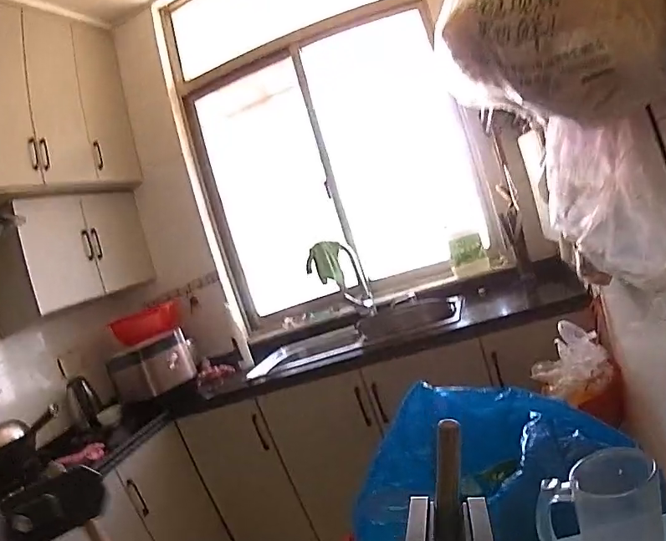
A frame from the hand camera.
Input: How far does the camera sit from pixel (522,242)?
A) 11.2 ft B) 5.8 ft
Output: B
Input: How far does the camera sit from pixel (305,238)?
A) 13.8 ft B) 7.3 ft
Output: B
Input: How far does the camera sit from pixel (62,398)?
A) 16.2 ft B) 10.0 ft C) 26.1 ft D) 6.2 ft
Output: D
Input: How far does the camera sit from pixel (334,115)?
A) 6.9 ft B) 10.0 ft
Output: A
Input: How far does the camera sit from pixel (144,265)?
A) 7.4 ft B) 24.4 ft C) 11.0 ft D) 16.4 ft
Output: A
